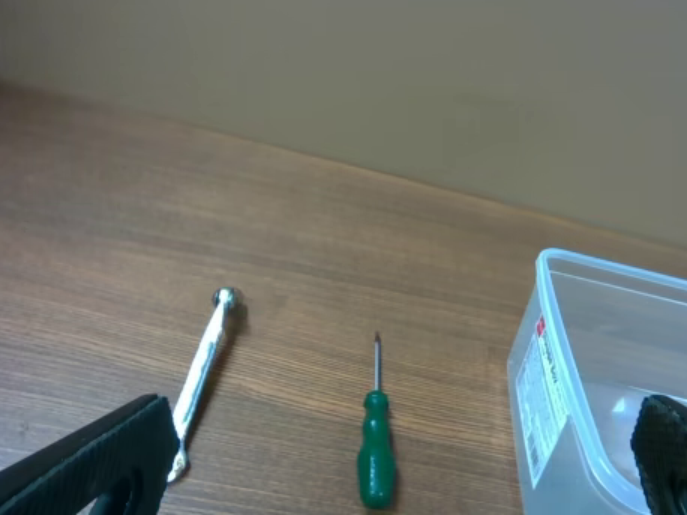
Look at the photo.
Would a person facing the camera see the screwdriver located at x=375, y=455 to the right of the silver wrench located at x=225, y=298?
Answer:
No.
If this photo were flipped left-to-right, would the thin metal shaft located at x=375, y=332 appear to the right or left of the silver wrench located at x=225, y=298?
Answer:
Left.
